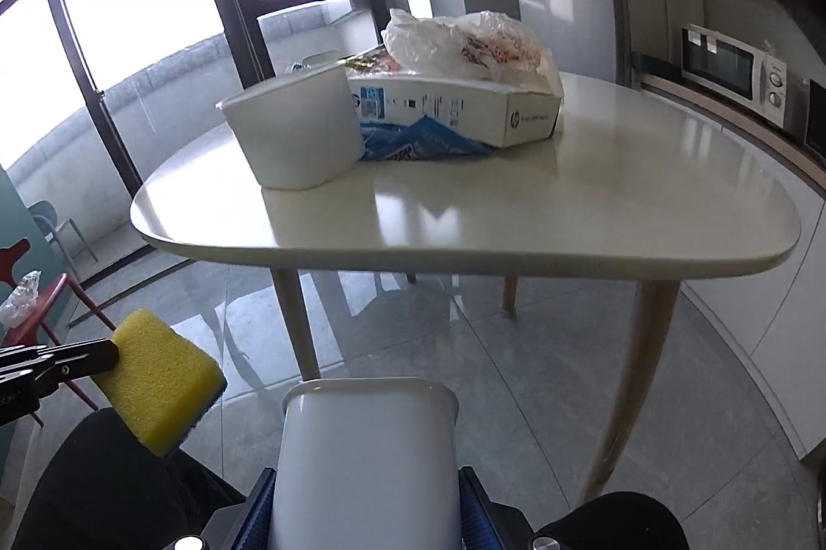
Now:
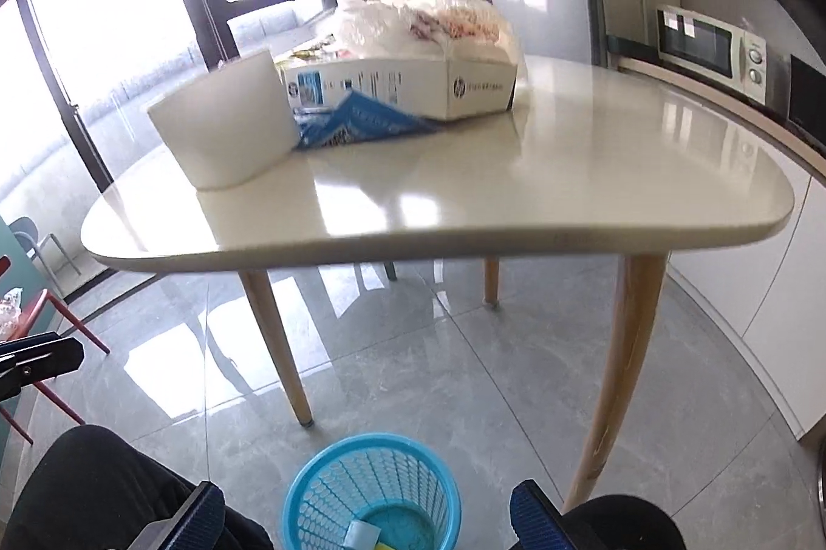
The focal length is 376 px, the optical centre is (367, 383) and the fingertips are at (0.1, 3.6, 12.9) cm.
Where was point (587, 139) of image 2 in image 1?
[618, 169]
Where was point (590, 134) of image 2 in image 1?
[620, 163]
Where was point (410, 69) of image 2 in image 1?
[471, 97]
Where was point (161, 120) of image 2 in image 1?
[239, 121]
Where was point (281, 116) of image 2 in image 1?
[352, 129]
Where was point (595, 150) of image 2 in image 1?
[625, 181]
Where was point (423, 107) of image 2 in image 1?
[481, 134]
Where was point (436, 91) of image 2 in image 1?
[495, 121]
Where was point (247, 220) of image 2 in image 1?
[312, 223]
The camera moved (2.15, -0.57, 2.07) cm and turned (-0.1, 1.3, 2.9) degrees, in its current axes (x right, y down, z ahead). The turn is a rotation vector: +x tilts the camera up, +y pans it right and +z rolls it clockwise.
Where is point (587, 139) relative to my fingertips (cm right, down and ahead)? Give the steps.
Match in image 1: (618, 169)
Lens distortion: too large to triangulate
Estimated depth ≈ 12.5 cm
Right of the camera ≈ 10.4 cm
Down from the camera ≈ -11.5 cm
Offset = (right, down, depth) - fingertips = (10.4, -11.5, 12.5) - (0.1, 3.6, 12.9) = (10.3, -15.1, -0.4) cm
Between the fingers? no
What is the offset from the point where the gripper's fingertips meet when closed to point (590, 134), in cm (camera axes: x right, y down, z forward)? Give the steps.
Match in image 1: (620, 163)
Lens distortion: too large to triangulate
Estimated depth ≈ 13.0 cm
Right of the camera ≈ 11.1 cm
Down from the camera ≈ -12.4 cm
Offset = (right, down, depth) - fingertips = (11.1, -12.4, 13.0) - (0.1, 3.6, 12.9) = (11.0, -16.0, 0.1) cm
Between the fingers? no
